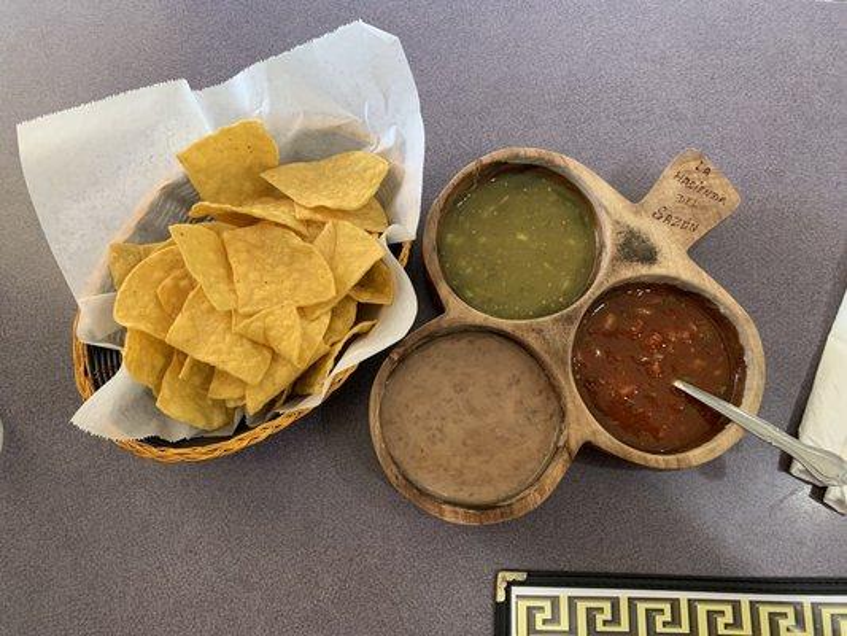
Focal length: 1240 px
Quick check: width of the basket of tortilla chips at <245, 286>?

16 centimetres wide.

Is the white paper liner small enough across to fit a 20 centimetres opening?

No.

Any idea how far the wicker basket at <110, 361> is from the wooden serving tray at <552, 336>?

roughly 28 centimetres

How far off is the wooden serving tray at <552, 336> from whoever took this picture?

76 centimetres or so.

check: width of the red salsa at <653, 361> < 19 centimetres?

Yes.

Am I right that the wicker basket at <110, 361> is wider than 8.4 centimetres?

Yes.

